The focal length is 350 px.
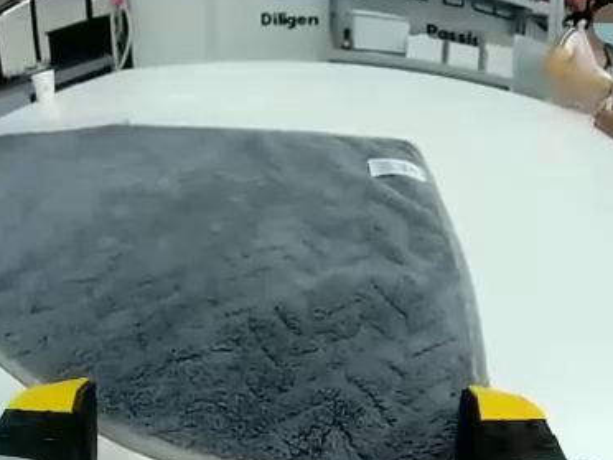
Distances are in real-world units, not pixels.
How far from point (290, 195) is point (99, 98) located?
2.157 ft

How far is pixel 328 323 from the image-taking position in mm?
157

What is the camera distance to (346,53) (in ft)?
6.745

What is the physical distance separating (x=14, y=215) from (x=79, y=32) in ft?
12.542

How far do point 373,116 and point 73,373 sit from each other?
1.542 ft

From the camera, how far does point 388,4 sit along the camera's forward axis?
221.0cm

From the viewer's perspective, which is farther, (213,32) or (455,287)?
(213,32)

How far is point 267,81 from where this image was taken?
700 millimetres

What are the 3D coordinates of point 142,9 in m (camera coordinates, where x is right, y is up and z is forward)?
(-1.332, 1.900, 2.286)

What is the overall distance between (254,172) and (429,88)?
2.122 feet

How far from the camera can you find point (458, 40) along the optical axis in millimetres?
2265

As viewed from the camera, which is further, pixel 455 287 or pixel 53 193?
pixel 53 193

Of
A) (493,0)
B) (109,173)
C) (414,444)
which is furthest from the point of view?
(493,0)

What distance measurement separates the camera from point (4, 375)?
10.9cm

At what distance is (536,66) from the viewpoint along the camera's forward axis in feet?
3.947

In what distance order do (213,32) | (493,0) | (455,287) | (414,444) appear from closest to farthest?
1. (414,444)
2. (455,287)
3. (493,0)
4. (213,32)

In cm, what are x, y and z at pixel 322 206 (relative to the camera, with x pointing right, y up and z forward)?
(1.1, 1.6, 24.6)

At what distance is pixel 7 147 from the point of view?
38.2 centimetres

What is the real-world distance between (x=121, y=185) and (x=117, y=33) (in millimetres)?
2879

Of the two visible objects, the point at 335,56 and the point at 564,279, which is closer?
the point at 564,279

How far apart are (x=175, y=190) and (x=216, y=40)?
2.792 m

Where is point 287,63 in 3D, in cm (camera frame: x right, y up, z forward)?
(-4.9, 52.5, 101.3)

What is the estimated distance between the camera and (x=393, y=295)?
17.3 centimetres
